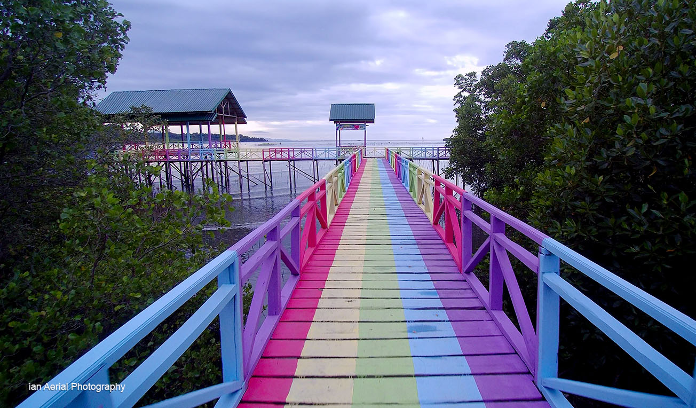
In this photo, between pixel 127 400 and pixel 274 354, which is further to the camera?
pixel 274 354

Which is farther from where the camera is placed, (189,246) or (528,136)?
(528,136)

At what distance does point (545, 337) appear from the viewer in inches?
85.1

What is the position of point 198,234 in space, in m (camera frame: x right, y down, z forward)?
(-1.96, 0.39, 5.12)

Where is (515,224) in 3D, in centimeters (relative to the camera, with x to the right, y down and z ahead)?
(115, 14, 268)

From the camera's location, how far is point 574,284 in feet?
11.3

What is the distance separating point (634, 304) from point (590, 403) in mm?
4353

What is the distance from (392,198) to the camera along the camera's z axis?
956 cm

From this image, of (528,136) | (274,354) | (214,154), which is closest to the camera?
(274,354)

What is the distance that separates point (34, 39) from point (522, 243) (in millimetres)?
6225

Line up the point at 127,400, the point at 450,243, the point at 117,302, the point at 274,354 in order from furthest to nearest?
1. the point at 450,243
2. the point at 117,302
3. the point at 274,354
4. the point at 127,400

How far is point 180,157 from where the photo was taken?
25.7 m

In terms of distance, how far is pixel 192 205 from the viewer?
489 centimetres

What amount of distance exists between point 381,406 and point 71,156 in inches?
177

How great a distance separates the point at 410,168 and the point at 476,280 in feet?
20.6

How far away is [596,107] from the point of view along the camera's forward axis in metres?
3.69

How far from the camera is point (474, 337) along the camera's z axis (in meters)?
2.87

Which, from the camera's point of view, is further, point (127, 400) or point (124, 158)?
point (124, 158)

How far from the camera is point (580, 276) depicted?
3428mm

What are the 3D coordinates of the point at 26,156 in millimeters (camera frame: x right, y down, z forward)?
(-3700, -544, 4508)

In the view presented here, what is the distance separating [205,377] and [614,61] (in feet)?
17.8

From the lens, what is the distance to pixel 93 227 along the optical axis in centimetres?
417

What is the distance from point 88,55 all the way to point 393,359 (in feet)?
15.4
